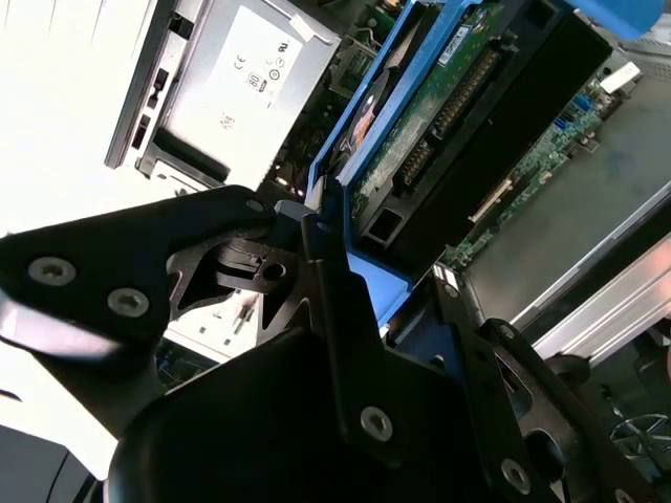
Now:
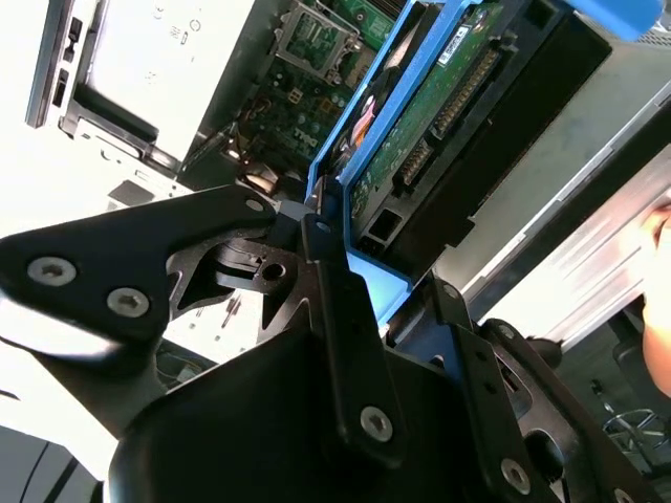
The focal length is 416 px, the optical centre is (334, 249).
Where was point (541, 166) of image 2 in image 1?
[585, 196]
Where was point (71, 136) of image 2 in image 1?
[148, 176]
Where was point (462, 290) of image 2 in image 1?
[514, 319]
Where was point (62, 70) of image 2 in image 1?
[144, 116]
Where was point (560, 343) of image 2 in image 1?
[588, 358]
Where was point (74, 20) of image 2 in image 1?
[161, 71]
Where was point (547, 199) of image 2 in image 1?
[601, 235]
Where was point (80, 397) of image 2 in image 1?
on the gripper
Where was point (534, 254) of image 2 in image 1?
[587, 286]
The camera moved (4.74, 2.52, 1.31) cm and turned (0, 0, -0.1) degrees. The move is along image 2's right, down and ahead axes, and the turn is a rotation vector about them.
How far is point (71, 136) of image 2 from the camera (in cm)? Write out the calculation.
Match in image 1: (148, 176)
Lens distortion: small
Without the rotation = (148, 176) rotated by (0, 0, 0.1) degrees = (148, 176)
Shift in x = 148 − 71 = 77 px
Pixels from centre = 148 − 334 = -186 px
Depth = (focal length × move right − pixels from centre × move ahead) / shift = (416 × 4.74 − (-186) × 1.31) / 77 = (1971.84 − (-243.66)) / 77 = 2215.5 / 77 = 28.8 cm
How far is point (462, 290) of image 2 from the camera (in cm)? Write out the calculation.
Match in image 1: (514, 319)
Lens distortion: small
Without the rotation = (514, 319) rotated by (0, 0, 0.1) degrees = (514, 319)
Shift in x = 514 − 462 = 52 px
Pixels from centre = 514 − 334 = 180 px
Depth = (focal length × move right − pixels from centre × move ahead) / shift = (416 × 4.74 − 180 × 1.31) / 52 = (1971.84 − 235.8) / 52 = 1736.04 / 52 = 33.4 cm
